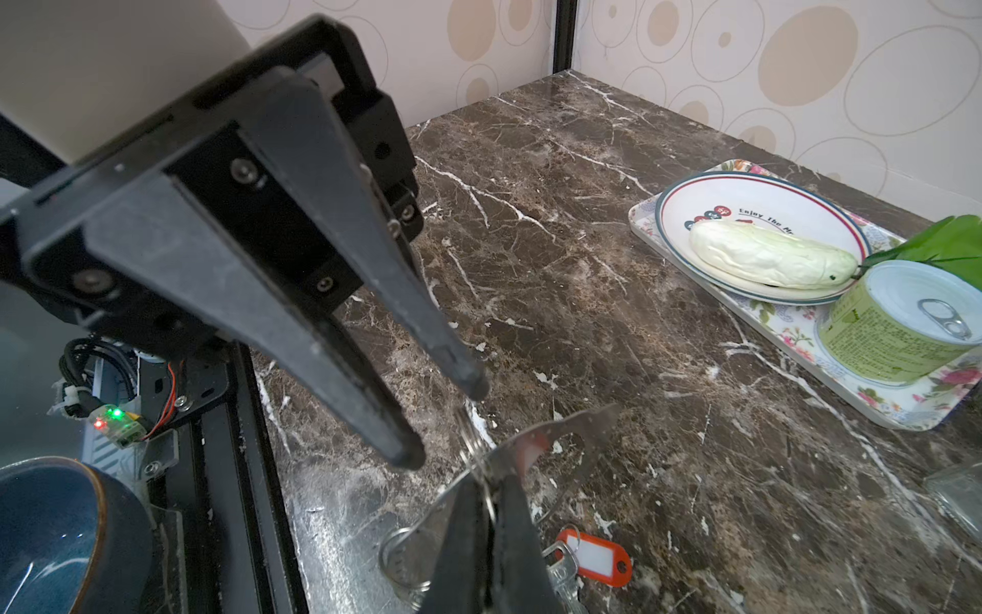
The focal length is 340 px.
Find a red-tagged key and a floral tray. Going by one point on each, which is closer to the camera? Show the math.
Red-tagged key: at (601, 557), depth ≈ 22.4 cm
Floral tray: at (796, 318), depth ≈ 32.3 cm
Depths: 22.4 < 32.3
Answer: red-tagged key
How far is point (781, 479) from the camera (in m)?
0.247
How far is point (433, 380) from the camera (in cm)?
31.0
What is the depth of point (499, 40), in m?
0.680
